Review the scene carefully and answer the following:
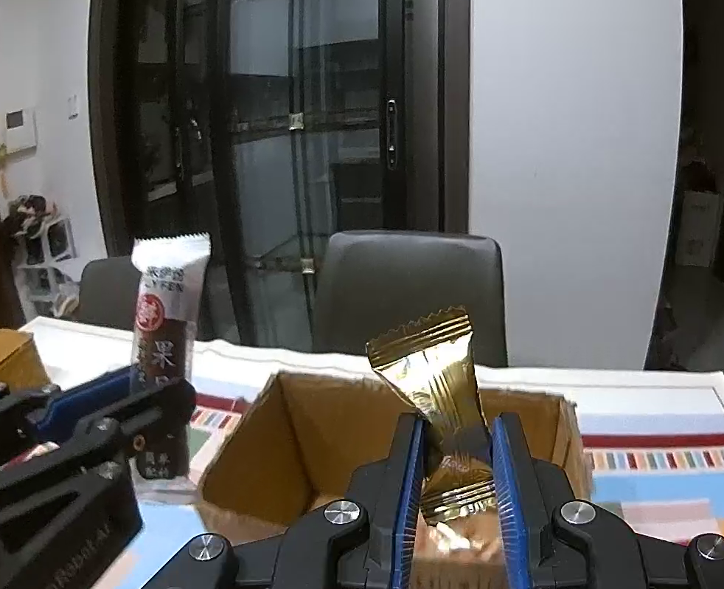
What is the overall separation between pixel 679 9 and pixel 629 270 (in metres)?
0.79

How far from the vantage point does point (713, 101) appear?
2.44 m

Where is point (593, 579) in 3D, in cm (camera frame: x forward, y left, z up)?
(5.3, -3.3, -4.4)

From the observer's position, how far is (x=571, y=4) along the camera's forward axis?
931 millimetres

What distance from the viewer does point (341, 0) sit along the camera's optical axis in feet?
4.06

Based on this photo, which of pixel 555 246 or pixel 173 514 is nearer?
pixel 173 514

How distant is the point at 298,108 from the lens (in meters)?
1.43

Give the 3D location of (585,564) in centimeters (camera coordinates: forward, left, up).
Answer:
(6.0, -3.5, -4.6)

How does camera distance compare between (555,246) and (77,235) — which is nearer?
(555,246)

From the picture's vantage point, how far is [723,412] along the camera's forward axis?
438 mm

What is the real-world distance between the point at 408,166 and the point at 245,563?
1.39 metres

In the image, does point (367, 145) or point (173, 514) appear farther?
point (367, 145)

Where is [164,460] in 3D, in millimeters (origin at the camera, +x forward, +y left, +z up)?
(159, 81, -63)

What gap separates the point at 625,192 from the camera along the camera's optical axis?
1.08m

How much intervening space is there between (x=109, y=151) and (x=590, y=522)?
2112 millimetres

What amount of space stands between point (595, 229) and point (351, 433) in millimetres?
1066

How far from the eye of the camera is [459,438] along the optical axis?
112mm

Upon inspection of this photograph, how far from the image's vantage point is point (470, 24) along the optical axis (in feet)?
3.45

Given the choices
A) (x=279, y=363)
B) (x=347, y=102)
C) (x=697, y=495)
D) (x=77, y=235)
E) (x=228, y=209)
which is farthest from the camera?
(x=77, y=235)

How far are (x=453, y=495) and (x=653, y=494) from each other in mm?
385

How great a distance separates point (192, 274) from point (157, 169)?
6.985ft

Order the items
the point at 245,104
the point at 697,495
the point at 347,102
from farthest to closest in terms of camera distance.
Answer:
the point at 245,104
the point at 347,102
the point at 697,495

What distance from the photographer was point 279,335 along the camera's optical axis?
1.82 meters
